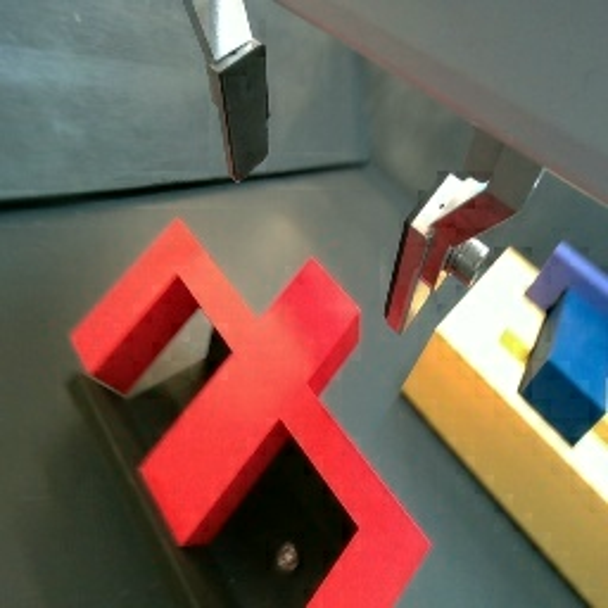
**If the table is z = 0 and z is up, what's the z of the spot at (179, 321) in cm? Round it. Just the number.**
4

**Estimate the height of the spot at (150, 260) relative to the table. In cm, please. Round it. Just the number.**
6

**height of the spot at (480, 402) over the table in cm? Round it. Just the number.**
4

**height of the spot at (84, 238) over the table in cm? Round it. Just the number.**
0

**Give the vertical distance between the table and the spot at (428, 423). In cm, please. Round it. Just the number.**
0

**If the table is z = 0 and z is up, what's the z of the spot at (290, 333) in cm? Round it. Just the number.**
8

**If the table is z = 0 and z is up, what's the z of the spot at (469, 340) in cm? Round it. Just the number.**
5

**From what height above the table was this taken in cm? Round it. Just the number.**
18

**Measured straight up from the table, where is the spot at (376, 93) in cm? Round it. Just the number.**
7

